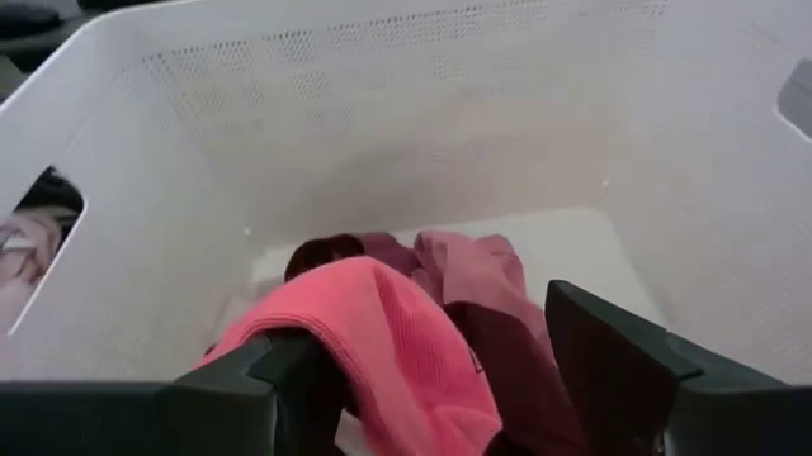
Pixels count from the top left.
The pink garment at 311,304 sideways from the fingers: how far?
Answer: 3.0 cm to the left.
